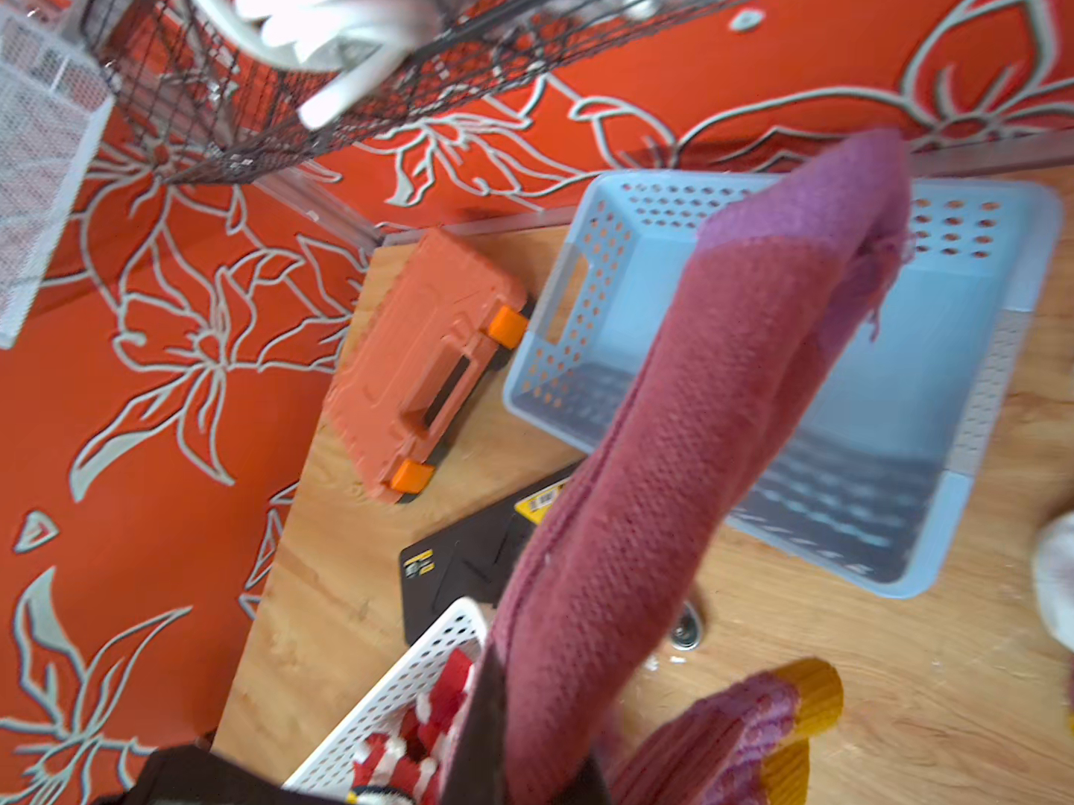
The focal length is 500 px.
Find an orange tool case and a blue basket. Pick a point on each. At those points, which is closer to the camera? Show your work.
Orange tool case: at (422, 364), depth ≈ 55.3 cm
Blue basket: at (637, 203), depth ≈ 44.3 cm
Compare the depths: 44.3 < 55.3
Answer: blue basket
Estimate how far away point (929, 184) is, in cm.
28.1
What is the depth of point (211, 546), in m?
0.701
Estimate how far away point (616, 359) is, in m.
0.468
